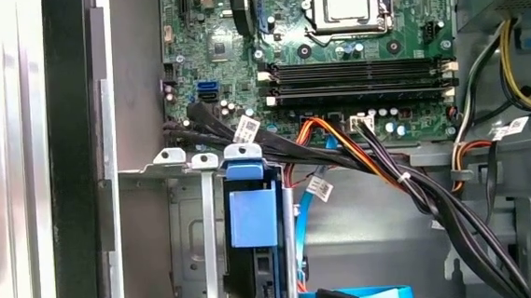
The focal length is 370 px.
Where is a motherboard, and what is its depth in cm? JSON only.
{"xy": [280, 41], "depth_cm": 31.0}
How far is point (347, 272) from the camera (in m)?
0.327
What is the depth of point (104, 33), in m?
0.161
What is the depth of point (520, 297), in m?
0.195
